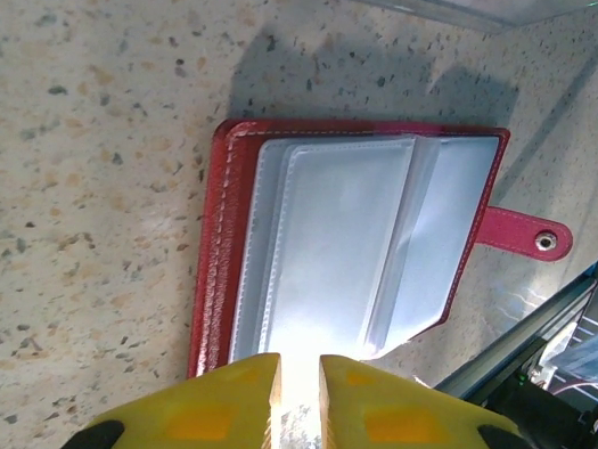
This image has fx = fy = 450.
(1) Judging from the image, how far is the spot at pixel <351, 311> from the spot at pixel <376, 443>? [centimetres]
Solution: I'd say 9.9 centimetres.
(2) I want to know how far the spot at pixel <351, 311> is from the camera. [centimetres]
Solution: About 15.8 centimetres from the camera.
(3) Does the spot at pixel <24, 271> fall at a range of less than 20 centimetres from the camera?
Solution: Yes.
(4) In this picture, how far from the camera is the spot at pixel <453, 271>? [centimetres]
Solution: Approximately 21.5 centimetres.
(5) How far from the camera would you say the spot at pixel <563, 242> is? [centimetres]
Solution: Estimated at 22.2 centimetres.
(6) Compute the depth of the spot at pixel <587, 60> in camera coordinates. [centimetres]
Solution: 25.6 centimetres, roughly.
